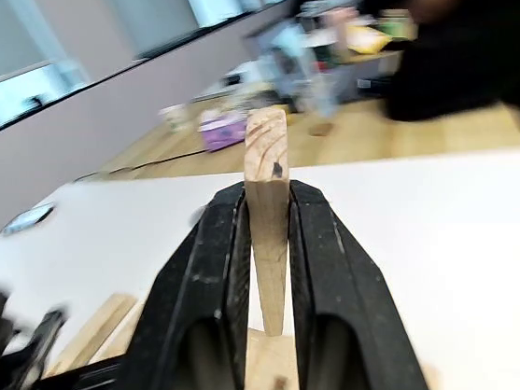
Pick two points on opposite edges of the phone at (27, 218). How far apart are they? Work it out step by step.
Physical size: about 15.9 cm
Edge pixels: (3, 229), (54, 207)
Apparent size = sqrt((54 - 3)^2 + (229 - 207)^2) = 56 px
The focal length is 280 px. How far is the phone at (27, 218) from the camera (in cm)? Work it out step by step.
Distance = focal length * physical size / apparent size = 280 * 15.9 / 56 = 79.5 cm
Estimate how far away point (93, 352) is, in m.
0.351
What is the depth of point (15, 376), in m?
0.170
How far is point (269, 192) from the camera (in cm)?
8.1
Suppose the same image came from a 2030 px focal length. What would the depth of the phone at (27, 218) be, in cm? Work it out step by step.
Distance = focal length * physical size / apparent size = 2030 * 15.9 / 56 = 576.4 cm
